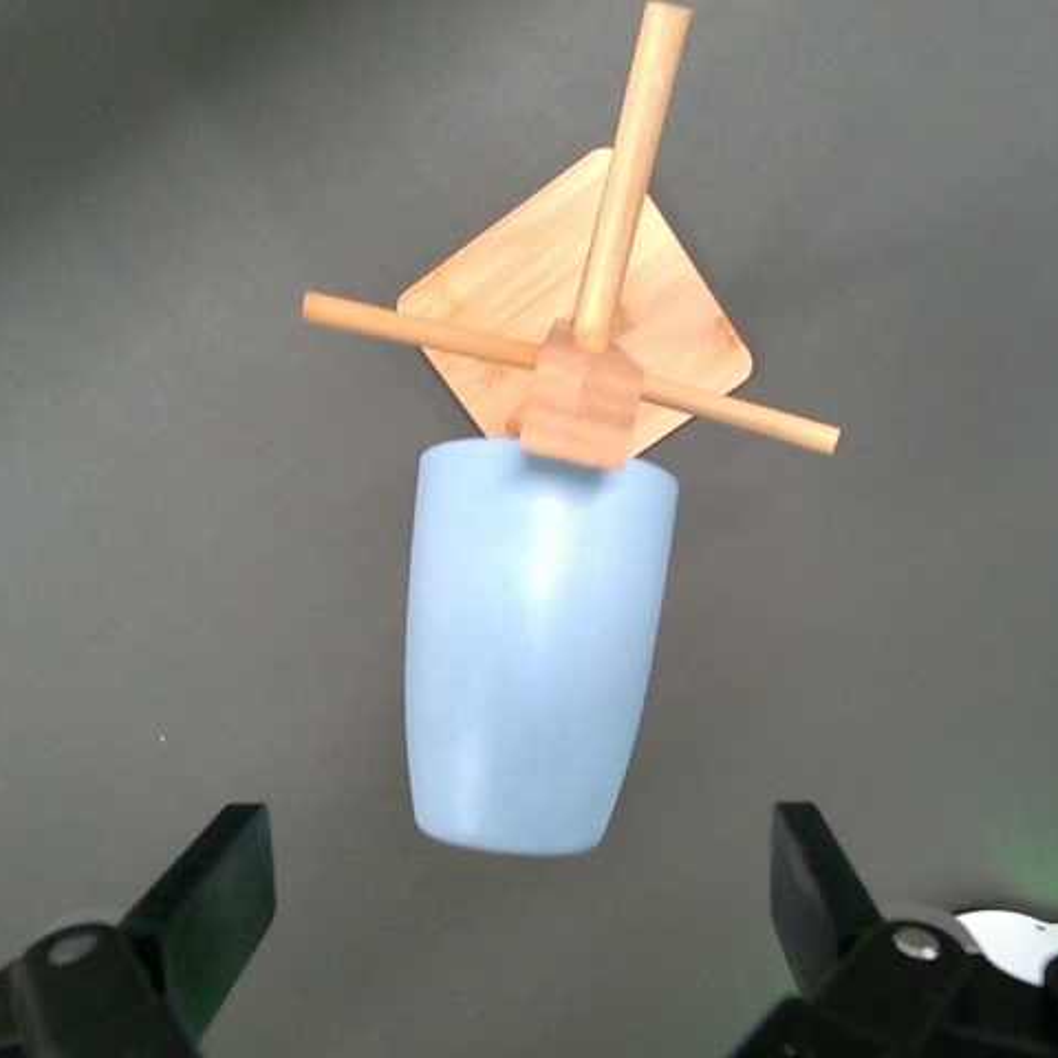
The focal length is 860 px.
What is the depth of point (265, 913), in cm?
15.0
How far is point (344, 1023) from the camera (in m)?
0.66
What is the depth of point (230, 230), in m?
0.52
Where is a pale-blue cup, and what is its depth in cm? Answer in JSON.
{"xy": [538, 571], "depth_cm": 21.8}
